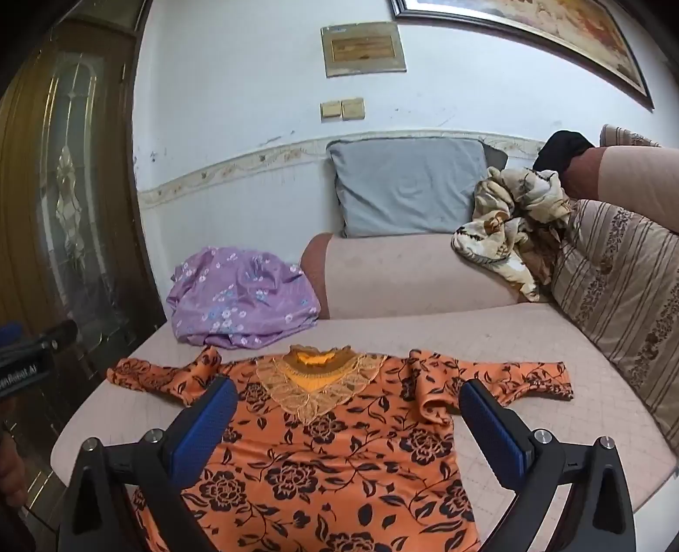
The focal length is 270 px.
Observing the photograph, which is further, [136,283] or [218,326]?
[136,283]

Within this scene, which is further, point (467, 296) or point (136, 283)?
point (136, 283)

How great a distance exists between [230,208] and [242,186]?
0.112m

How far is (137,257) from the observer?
3.488 ft

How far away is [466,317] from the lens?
707 mm

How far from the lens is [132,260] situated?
1031 millimetres

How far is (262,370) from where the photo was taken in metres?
0.550

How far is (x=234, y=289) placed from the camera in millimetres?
821

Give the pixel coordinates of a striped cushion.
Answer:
(623, 289)

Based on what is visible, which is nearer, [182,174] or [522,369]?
[522,369]

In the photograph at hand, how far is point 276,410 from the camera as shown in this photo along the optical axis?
1.421 ft

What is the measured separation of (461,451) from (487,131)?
1.132m

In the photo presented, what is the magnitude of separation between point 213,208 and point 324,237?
56.1 cm

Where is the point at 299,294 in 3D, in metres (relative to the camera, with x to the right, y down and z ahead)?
(-0.121, 0.056, 0.808)

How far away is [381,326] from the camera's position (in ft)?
2.366

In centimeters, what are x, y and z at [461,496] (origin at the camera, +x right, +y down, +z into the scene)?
(15.0, 26.5, 21.9)

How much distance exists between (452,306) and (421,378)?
40.8 cm

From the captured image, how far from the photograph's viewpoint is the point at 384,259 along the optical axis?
0.815 metres
